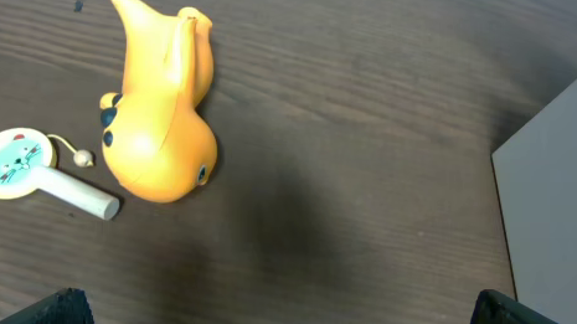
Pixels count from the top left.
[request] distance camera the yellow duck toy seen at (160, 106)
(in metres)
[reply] It's 0.227m away.
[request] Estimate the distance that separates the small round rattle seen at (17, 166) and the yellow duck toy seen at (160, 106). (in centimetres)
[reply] It comes to 11.0cm.
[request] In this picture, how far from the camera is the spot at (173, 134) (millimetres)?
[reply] The camera is 224mm from the spot at (173, 134).
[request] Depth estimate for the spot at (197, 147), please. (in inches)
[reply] Approximately 9.3in.
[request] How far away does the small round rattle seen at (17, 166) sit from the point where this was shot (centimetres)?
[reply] The small round rattle seen at (17, 166) sits about 25.2cm away.
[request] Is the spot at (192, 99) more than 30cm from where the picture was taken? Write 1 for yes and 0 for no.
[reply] 0
